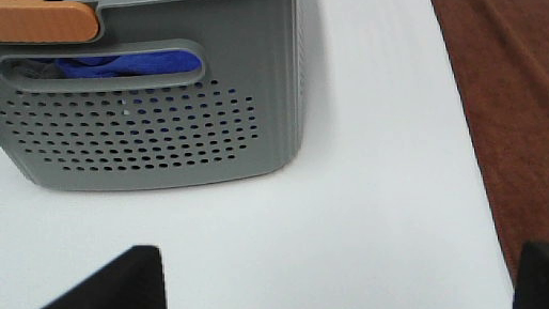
forward distance from the gripper tips along the approach axis to the grey perforated basket seen at column 161, row 123 - 0.25 meters
required lateral move for the grey perforated basket seen at column 161, row 123 - Left
